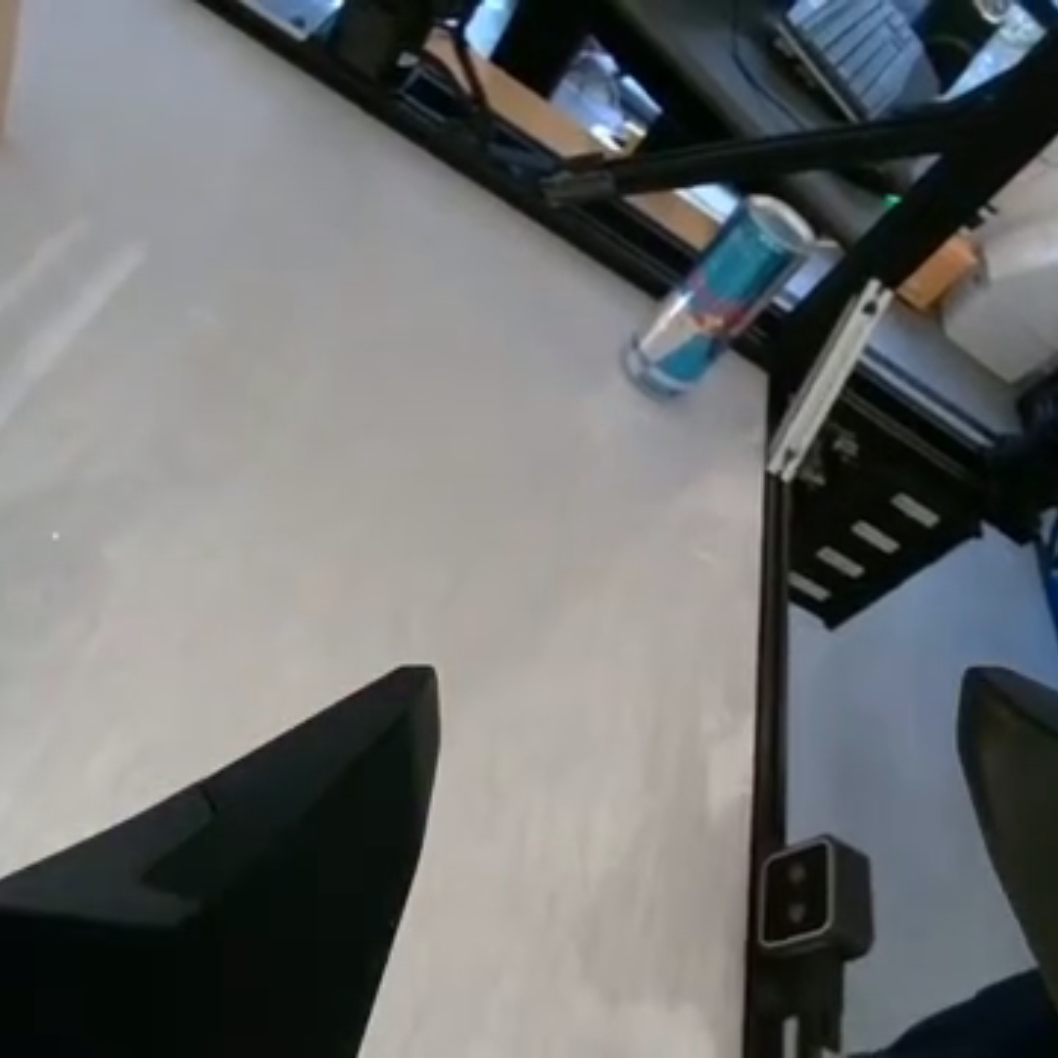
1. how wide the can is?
4.7 centimetres.
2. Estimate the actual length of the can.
14.2 centimetres.
